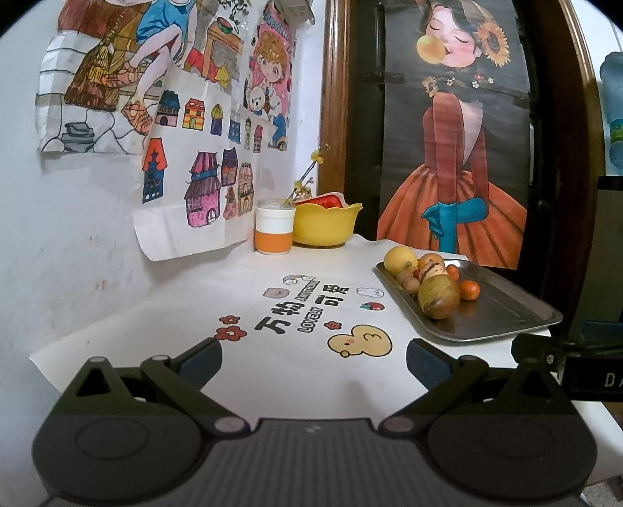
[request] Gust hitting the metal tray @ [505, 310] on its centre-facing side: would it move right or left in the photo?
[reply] right
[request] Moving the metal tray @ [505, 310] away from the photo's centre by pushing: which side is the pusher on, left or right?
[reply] left
